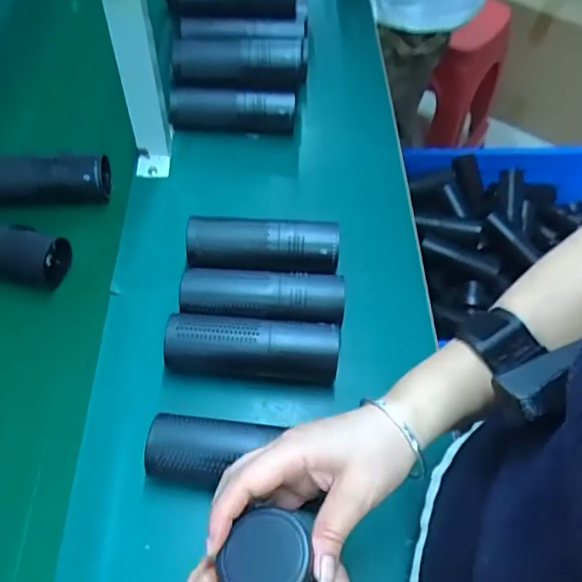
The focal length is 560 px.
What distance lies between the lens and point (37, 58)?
0.634 meters

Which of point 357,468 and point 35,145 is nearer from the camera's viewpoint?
point 357,468

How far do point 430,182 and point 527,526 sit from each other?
1.112m

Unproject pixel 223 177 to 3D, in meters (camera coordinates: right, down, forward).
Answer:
(-0.087, -0.144, 0.711)

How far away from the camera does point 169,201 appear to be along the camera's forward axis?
69.0 cm

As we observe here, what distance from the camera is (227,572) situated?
30.6 centimetres

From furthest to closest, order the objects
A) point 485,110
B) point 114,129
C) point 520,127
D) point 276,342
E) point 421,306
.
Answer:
point 520,127 → point 485,110 → point 421,306 → point 114,129 → point 276,342

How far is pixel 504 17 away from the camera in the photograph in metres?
1.605

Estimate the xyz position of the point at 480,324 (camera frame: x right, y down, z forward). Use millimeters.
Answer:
(123, 22, 359)

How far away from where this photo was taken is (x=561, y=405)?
0.304 metres

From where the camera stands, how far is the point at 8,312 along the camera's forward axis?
2.043ft

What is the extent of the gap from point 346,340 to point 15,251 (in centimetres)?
44.0

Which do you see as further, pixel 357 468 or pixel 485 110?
pixel 485 110

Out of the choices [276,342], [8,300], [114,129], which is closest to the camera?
[276,342]

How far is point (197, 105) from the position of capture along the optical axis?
74.5 cm

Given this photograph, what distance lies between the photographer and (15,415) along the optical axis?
650 millimetres

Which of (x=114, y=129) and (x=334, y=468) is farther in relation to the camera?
(x=114, y=129)

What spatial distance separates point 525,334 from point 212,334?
28.0 cm

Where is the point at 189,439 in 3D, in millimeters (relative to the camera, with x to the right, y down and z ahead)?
(-84, 124, 463)

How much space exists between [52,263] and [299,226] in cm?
27.2

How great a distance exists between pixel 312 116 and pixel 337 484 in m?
0.592

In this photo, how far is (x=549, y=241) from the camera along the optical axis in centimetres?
128.4

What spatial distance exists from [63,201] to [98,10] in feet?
0.738
